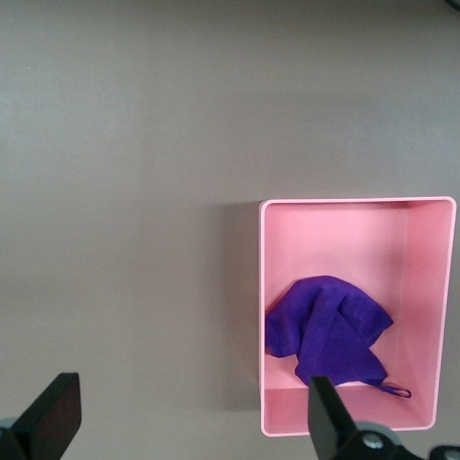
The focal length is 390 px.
To line the gripper up with the purple cloth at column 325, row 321, it needs to move 16.3 cm right.
From where the picture was taken, the purple cloth is about 56.8 cm away.
